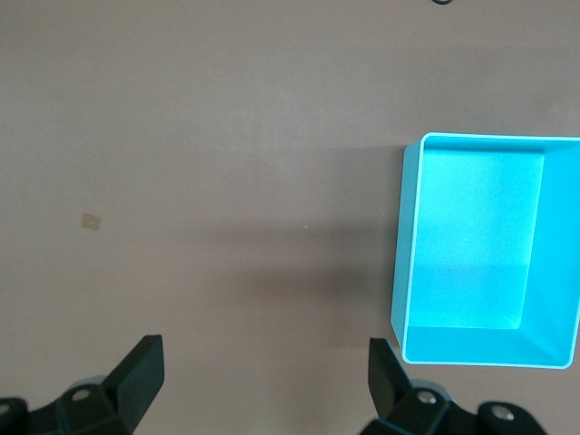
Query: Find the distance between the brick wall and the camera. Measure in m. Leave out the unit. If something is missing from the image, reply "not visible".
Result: not visible
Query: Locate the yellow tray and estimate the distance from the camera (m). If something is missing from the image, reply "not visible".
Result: not visible
Query: Can you tell how far the bin is from the camera? Measure in m. Leave out the unit. If something is missing from the image, reply "not visible".
Result: 0.543
Query: How much distance separates the camera from pixel (353,398)? Measure in m. Leave out the unit.
Result: 0.610
